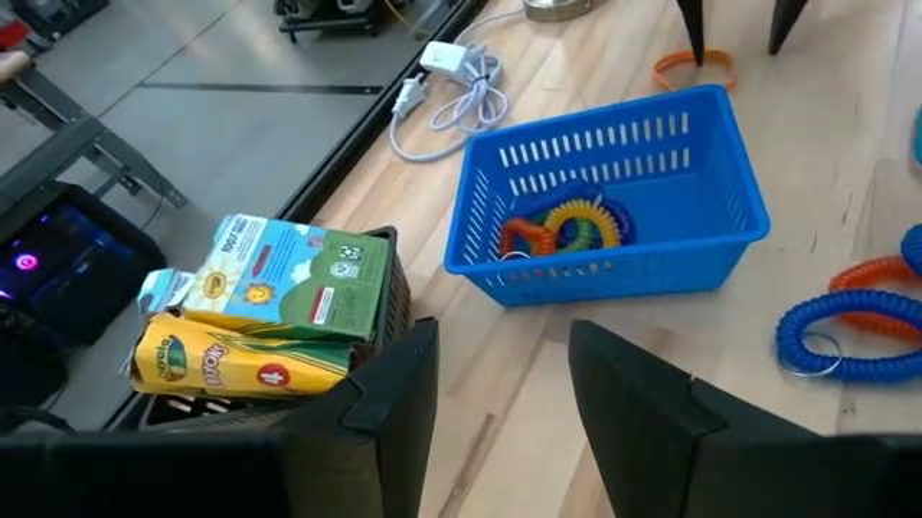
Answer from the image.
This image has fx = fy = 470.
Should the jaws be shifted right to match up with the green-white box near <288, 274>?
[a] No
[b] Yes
a
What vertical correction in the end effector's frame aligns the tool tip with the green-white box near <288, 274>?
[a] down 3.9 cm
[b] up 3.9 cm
a
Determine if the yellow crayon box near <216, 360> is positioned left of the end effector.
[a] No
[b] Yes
b
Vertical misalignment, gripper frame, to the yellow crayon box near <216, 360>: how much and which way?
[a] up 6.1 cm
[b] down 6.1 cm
b
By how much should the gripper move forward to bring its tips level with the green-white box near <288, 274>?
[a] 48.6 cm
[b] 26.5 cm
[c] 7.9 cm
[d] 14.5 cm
d
